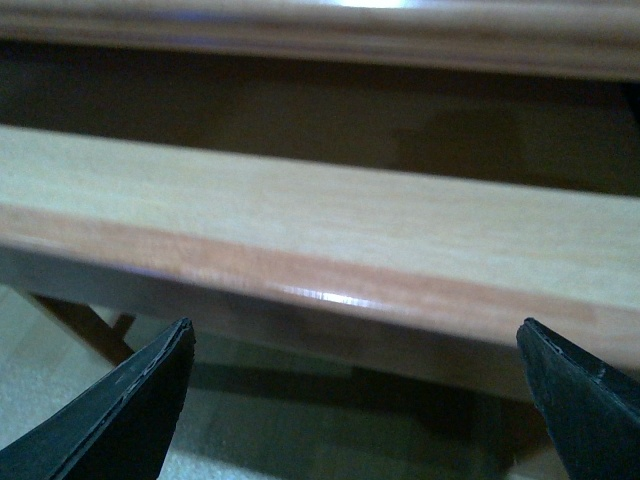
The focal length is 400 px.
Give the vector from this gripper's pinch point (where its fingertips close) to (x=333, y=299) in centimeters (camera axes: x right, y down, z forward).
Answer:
(-0.3, -0.3, 4.5)

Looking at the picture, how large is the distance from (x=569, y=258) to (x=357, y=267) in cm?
8.7

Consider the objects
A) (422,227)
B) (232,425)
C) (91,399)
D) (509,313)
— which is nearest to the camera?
(91,399)

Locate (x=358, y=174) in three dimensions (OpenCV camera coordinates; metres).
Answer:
(0.020, -0.036, 0.207)

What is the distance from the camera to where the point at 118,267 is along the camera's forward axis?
16.4 cm

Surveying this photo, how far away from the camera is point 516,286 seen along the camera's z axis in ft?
0.489

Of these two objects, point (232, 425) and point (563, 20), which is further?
point (232, 425)

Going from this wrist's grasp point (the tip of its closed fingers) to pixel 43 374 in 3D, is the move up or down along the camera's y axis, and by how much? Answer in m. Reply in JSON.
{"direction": "down", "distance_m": 0.249}

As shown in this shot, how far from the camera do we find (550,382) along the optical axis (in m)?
0.089

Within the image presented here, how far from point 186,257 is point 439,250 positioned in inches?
4.11

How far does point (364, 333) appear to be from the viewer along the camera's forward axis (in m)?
0.152

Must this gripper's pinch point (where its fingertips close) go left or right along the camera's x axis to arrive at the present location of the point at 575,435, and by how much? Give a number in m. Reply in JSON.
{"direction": "right", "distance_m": 0.045}

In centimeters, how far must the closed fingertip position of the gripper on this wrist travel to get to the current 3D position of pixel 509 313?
7.0

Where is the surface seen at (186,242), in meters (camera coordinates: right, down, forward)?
(-0.057, -0.001, 0.171)

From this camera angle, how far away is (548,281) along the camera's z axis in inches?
5.96

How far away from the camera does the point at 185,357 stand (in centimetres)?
9.5

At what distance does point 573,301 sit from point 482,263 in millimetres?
34

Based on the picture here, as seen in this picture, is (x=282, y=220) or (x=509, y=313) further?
(x=282, y=220)

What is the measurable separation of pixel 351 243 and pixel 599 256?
102 millimetres

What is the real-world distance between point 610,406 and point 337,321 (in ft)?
0.299

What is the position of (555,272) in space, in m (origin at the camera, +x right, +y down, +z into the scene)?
(0.092, 0.011, 0.155)

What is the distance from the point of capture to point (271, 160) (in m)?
0.218

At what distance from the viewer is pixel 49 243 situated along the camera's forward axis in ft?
0.570

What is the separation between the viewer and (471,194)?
193 mm

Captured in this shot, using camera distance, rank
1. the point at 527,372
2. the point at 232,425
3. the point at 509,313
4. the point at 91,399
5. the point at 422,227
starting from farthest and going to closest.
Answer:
the point at 232,425 > the point at 422,227 > the point at 509,313 > the point at 527,372 > the point at 91,399

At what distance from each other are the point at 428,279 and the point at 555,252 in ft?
0.193
